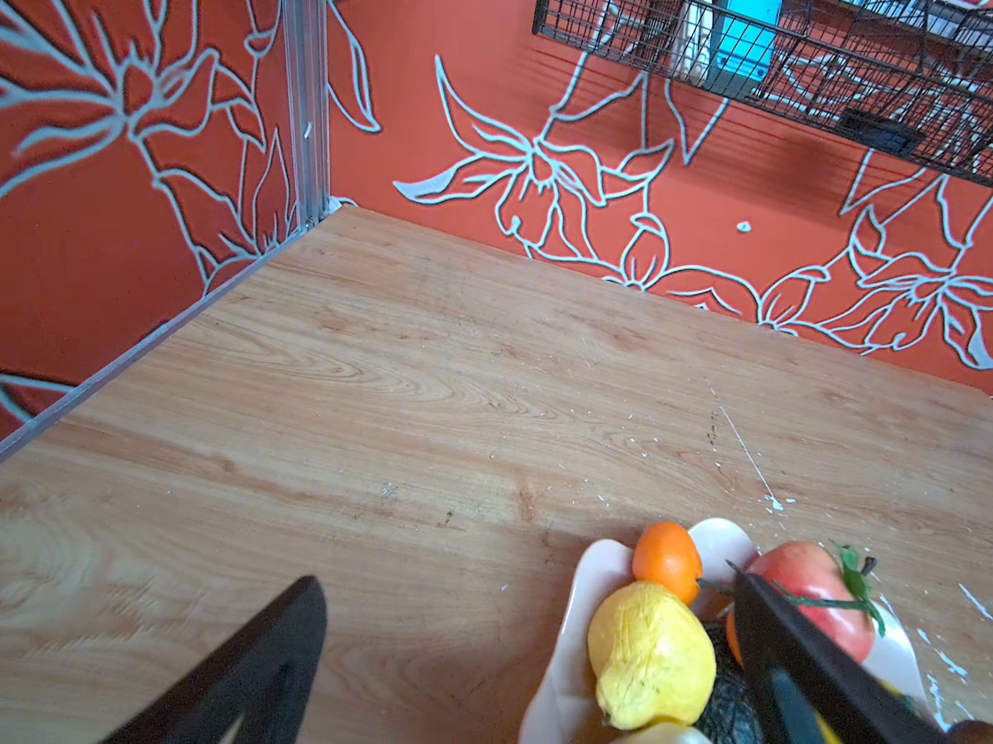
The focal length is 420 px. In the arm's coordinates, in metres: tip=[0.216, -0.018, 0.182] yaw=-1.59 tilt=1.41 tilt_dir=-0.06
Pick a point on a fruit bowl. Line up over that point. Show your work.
Fruit bowl: at (560, 719)
Going straight down, the gripper lands: below the image
Error right in the image ≈ 0.050 m
Error up in the image ≈ 0.014 m
Image right, in the arm's axes = (cos(yaw), sin(yaw)) = (cos(-1.59), sin(-1.59)) = (-0.019, -1.000)
Image up, in the arm's axes = (-sin(yaw), cos(yaw)) = (1.000, -0.019)
Move = error right × image right + error up × image up = 0.050 × (-0.019, -1.000) + 0.014 × (1.000, -0.019) = (0.013, -0.050) m
New position = tip + move = (0.216, -0.018) + (0.013, -0.050) = (0.229, -0.068) m
Distance to move = √(0.013² + (-0.050)²) = 0.052 m
Already lined up (within 0.02 m)? 0.052 ≥ 0.02, so no
